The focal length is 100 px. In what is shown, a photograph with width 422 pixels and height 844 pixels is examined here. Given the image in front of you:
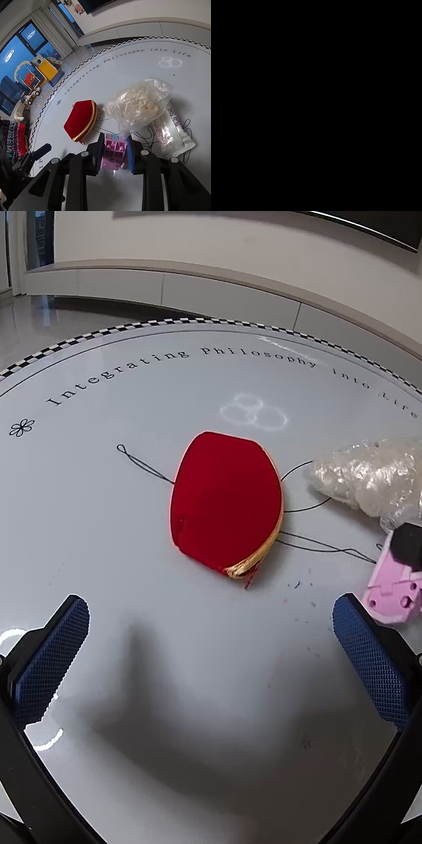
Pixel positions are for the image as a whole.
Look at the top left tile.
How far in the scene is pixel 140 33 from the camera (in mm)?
879

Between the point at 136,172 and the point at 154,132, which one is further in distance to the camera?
the point at 154,132

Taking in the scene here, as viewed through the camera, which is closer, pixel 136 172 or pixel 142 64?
pixel 136 172

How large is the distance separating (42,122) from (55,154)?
0.175m

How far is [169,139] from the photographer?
94mm

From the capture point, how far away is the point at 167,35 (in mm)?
659

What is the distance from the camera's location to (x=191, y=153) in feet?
0.275

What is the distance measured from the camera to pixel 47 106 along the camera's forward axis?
369mm

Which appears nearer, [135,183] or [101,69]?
[135,183]

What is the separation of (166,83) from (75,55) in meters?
2.767

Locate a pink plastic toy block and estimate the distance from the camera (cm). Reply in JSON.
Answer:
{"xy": [113, 152], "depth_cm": 9.8}

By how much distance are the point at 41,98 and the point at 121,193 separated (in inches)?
90.22

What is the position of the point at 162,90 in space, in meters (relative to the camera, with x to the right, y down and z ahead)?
(0.061, -0.017, 0.096)

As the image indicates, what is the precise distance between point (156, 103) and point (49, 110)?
0.351 metres

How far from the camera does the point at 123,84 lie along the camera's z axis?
0.712 feet

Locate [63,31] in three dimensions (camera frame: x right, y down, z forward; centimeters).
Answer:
(-147.4, -245.1, 242.5)

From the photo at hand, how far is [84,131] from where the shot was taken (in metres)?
0.170

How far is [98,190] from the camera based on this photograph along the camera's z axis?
0.377ft

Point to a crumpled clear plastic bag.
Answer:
[140,104]
